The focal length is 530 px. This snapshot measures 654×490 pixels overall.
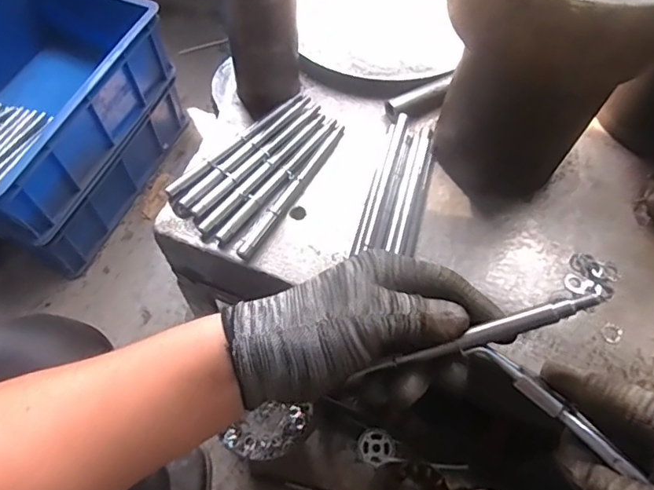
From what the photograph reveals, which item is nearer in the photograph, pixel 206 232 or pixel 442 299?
pixel 442 299

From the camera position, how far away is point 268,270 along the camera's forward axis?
1.459 ft

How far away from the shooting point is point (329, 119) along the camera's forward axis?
50.5 cm

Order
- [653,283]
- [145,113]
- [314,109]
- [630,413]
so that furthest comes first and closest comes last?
[145,113] > [314,109] > [653,283] > [630,413]

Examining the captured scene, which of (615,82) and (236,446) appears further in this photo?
(236,446)

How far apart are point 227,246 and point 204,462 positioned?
44.9 cm

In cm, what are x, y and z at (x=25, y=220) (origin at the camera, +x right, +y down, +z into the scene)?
(-42.4, -3.6, 71.8)

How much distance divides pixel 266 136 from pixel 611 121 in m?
0.327

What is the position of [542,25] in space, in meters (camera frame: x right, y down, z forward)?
(0.126, -0.130, 0.307)

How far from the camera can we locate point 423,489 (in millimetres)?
762

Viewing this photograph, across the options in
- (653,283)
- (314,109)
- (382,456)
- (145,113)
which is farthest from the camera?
(145,113)

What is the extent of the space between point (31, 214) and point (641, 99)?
29.30 inches

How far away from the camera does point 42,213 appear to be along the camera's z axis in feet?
2.419

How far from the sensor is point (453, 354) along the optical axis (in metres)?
0.324

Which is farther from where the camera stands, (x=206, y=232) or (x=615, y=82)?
(x=206, y=232)

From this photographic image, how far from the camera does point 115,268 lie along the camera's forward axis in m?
0.898

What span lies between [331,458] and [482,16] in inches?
25.57

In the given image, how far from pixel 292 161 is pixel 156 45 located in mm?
504

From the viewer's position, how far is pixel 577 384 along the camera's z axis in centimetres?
31.1

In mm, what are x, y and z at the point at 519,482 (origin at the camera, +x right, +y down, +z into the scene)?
(252, 311, 762)

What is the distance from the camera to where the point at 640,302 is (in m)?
0.445

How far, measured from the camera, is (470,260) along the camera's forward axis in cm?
45.4

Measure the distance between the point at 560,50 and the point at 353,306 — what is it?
0.197 meters
